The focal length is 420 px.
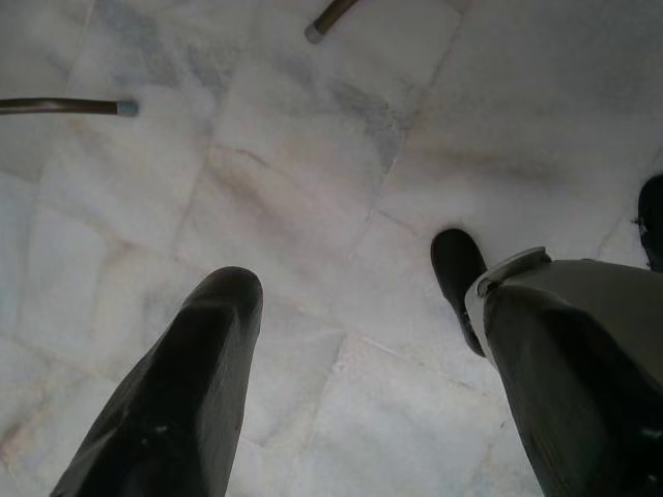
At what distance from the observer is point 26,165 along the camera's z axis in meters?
0.749

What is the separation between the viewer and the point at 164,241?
708 mm

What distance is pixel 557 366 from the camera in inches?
2.80

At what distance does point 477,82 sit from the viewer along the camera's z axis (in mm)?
597

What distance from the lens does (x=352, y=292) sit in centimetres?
65.9

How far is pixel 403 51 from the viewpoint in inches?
23.97

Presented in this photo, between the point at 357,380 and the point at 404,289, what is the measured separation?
167 mm

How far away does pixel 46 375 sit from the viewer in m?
0.785

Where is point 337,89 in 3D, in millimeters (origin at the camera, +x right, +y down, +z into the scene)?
(9, -240, 631)

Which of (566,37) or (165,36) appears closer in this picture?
(566,37)

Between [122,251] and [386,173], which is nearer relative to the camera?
[386,173]

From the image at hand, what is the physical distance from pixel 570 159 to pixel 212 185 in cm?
54.0

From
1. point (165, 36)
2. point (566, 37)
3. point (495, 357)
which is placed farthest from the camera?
point (165, 36)

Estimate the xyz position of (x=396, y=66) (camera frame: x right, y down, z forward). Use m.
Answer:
(0.095, -0.268, 0.613)

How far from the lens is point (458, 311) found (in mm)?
614

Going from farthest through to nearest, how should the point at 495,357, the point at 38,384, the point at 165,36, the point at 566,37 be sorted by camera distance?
the point at 38,384
the point at 165,36
the point at 566,37
the point at 495,357

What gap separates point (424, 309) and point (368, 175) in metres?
0.221

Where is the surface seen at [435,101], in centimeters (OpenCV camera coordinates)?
(15.2, -21.4, 60.9)

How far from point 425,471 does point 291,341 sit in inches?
11.80

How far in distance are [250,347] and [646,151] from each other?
678mm

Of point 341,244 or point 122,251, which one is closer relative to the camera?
point 341,244

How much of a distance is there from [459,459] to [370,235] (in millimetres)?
381

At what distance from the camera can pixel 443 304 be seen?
637 mm
